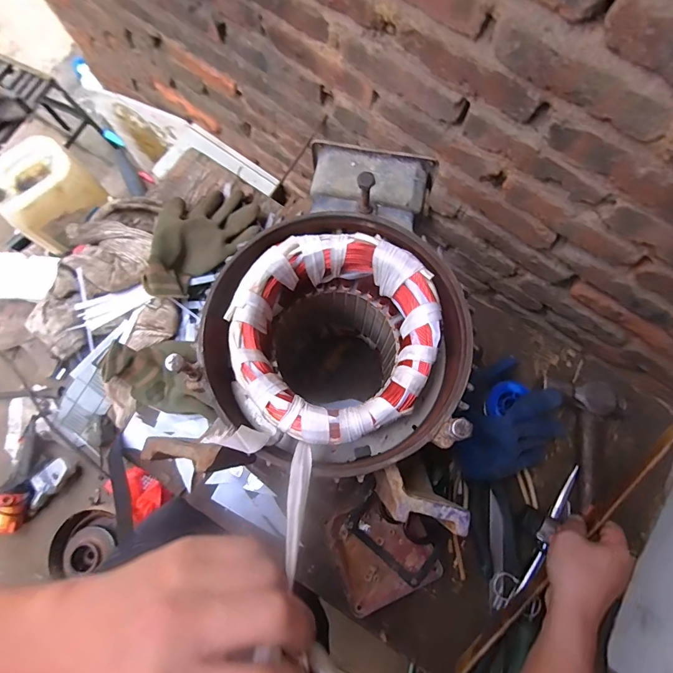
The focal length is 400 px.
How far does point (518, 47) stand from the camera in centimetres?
46.3

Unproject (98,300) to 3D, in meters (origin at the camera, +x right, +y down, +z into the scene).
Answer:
(-0.348, -0.053, 0.577)

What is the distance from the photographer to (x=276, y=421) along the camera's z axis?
1.000 feet

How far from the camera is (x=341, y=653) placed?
1.16 meters

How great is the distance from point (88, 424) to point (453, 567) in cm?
126.1

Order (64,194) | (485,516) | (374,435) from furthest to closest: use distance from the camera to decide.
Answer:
(64,194), (485,516), (374,435)

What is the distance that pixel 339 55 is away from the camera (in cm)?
64.5

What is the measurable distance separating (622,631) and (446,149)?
75.9 centimetres

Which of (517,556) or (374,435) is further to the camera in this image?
(517,556)

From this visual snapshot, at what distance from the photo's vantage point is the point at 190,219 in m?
0.58

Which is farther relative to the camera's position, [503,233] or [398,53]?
[503,233]

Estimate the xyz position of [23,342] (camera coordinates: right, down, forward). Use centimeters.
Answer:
(-110.2, 2.1, 139.4)

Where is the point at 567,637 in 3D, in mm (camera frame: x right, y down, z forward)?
(205, 267, 350)

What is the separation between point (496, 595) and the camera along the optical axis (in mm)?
507

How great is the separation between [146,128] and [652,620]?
1655mm

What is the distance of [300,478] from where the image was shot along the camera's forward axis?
283mm

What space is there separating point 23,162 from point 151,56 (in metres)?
0.53

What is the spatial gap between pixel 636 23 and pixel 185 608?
0.59 meters

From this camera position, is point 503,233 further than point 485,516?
Yes

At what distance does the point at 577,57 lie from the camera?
17.16 inches

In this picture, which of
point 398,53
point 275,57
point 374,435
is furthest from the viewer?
point 275,57

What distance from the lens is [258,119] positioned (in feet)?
3.07

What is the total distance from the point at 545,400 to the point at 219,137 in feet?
3.52
